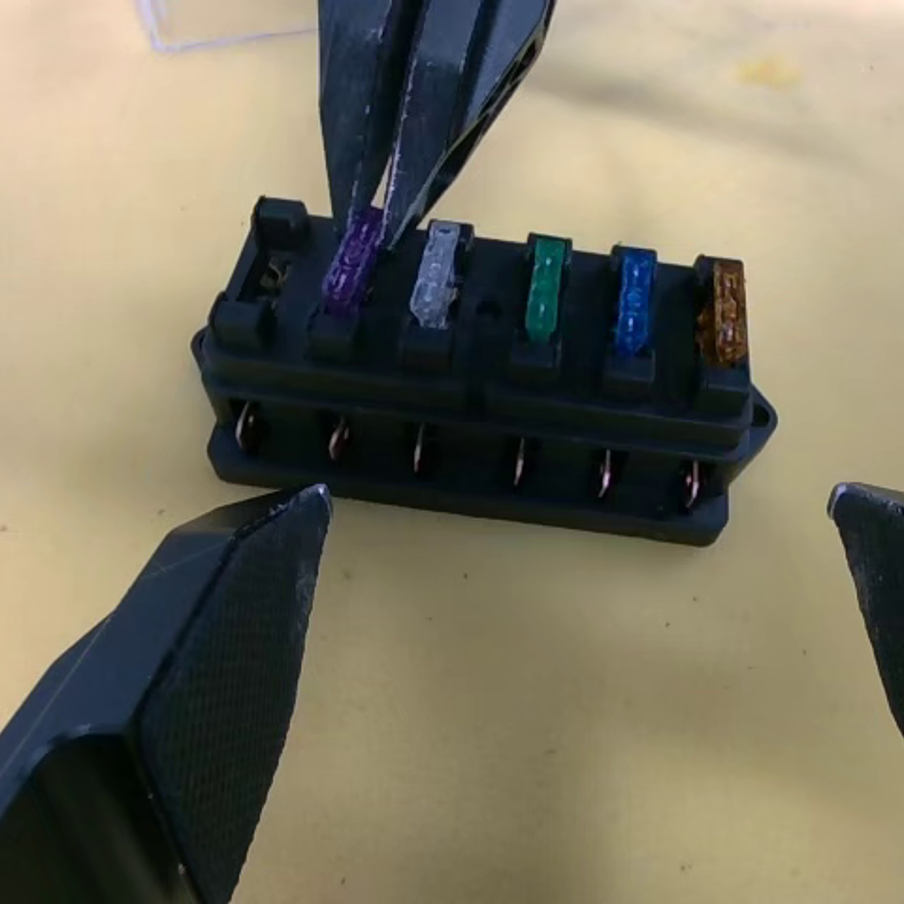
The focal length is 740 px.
**Question:** Edge to edge, how wide is the fuse box at pixel 477,387?
[A] 79 millimetres [B] 51 millimetres [C] 33 millimetres
**Answer:** B

**Question:** What length does the fuse box at pixel 477,387 have?
[A] 106 millimetres [B] 183 millimetres
**Answer:** A

**Question:** Depth estimate for the fuse box at pixel 477,387, please.
[A] 57 millimetres [B] 84 millimetres [C] 123 millimetres [D] 179 millimetres
**Answer:** C

